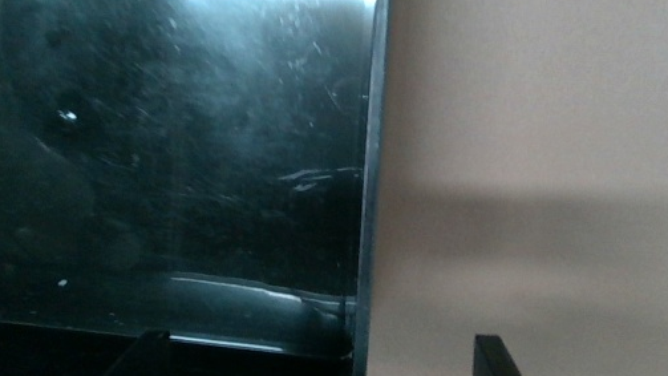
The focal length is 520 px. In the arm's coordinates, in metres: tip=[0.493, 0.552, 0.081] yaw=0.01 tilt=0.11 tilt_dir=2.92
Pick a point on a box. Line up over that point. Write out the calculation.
Box: at (162, 11)
Where the gripper would land: (357, 268)
Offset right in the image ≈ -0.093 m
Offset up in the image ≈ 0.125 m
Image right, in the arm's axes = (cos(yaw), sin(yaw)) = (cos(0.01), sin(0.01)) = (1.000, 0.010)
Image up, in the arm's axes = (-sin(yaw), cos(yaw)) = (-0.010, 1.000)
Move = offset right × image right + offset up × image up = -0.093 × (1.000, 0.010) + 0.125 × (-0.010, 1.000) = (-0.094, 0.124) m
New position = tip + move = (0.493, 0.552) + (-0.094, 0.124) = (0.399, 0.676) m
Distance to move = √((-0.094)² + 0.124²) = 0.156 m
Lined up before the move (within 0.02 m)? 0.156 ≥ 0.02, so no
